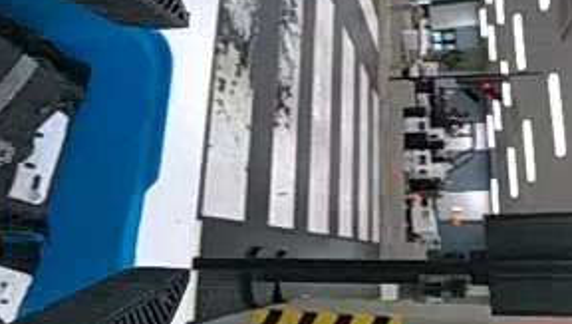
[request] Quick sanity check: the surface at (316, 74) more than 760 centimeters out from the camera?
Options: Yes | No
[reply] No
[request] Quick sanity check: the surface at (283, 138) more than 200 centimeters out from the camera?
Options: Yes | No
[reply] Yes
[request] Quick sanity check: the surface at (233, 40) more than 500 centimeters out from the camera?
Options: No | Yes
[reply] No
